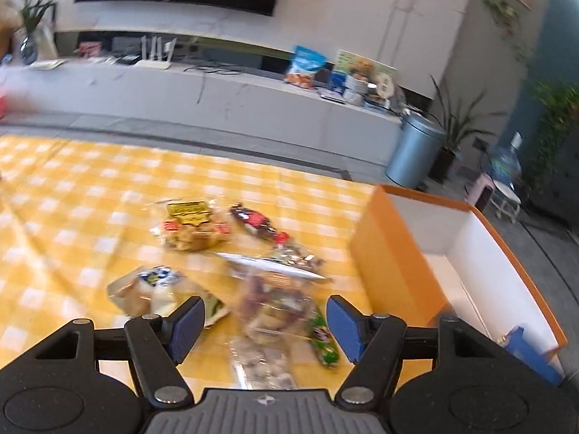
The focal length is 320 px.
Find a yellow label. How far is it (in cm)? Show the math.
Position in the image: (196, 214)
Endpoints: (169, 215), (210, 213)
Apparent span = sqrt((210 - 169)^2 + (215 - 213)^2) = 41 px
Real span ≈ 5.5 cm
Depth = focal length * real span / apparent span = 320 * 5.5 / 41 = 42.9 cm
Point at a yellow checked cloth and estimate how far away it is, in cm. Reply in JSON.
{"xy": [66, 221], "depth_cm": 38.5}
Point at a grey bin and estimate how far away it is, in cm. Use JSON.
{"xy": [421, 141], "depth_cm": 154.0}
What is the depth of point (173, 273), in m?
0.309
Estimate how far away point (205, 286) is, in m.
0.364
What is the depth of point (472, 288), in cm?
44.5
